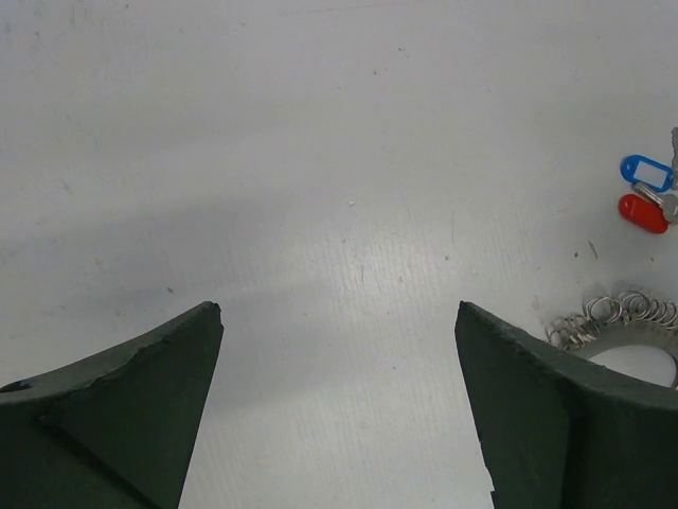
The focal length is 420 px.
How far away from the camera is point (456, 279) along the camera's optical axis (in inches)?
12.08

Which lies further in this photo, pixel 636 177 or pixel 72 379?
pixel 636 177

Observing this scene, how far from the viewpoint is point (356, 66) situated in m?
0.296

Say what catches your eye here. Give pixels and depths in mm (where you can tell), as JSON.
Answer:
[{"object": "keyring", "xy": [614, 316]}, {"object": "red tag", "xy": [643, 211], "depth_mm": 337}, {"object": "blue tag", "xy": [646, 170], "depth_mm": 338}]

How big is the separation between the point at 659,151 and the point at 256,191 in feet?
1.094

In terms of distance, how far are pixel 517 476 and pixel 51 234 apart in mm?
280

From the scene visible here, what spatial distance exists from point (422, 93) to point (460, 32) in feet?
0.194

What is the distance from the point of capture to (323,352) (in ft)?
0.941

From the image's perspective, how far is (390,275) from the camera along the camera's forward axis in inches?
11.70

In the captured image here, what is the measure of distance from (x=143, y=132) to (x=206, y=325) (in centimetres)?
19.2

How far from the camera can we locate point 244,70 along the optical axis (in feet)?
0.921

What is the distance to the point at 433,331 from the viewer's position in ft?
0.993

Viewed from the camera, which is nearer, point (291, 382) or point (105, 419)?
point (105, 419)

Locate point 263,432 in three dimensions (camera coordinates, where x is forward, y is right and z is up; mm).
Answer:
(278, -51, -116)

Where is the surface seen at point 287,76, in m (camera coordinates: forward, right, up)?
(0.286, -0.036, 0.126)

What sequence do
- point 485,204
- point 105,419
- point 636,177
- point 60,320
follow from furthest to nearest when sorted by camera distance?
point 636,177 > point 485,204 > point 60,320 > point 105,419

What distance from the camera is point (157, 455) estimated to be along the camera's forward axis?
0.097m

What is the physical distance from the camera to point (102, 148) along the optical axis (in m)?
0.262
